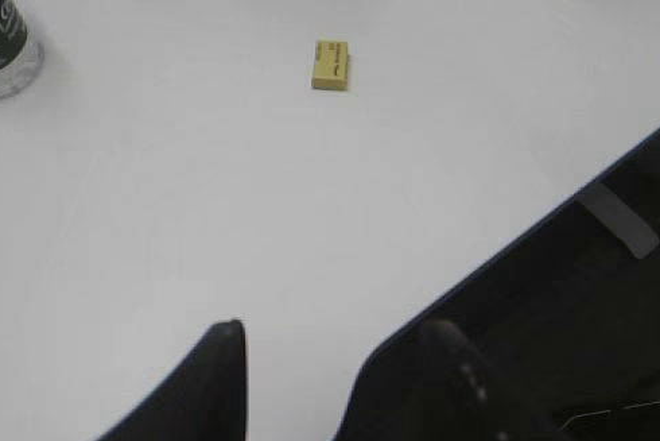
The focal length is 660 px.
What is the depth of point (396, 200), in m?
0.380
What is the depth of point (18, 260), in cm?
36.6
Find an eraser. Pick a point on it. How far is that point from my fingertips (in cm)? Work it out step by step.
Where the fingertips would meet: pixel (327, 367), depth ≈ 12.0 cm
Eraser: pixel (332, 53), depth ≈ 42.1 cm
Forward = object depth - fingertip depth = 42.1 - 12.0 = 30.1 cm
Right of the fingertips ≈ 0.8 cm
Down from the fingertips ≈ -12.1 cm
Straight-line distance = √(forward² + right² + down²) = √(30.1² + 0.8² + (-12.1)²) = 32.5 cm
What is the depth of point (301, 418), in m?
0.320
